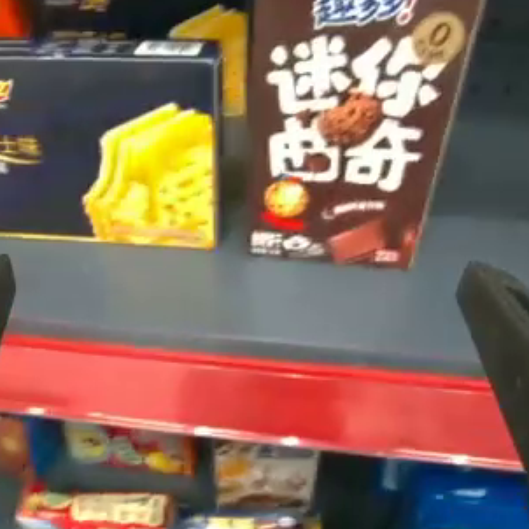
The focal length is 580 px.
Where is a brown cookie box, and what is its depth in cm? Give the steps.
Location: (358, 118)
Edges: (248, 116), (448, 128)
Apparent size = √((448 - 248)² + (128 - 116)²) = 200 px
True size ≈ 8.8 cm
Distance = focal length · true size / apparent size = 580 · 8.8 / 200 = 25.5 cm
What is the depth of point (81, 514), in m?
0.544
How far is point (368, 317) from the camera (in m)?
0.280
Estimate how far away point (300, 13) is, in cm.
23.4
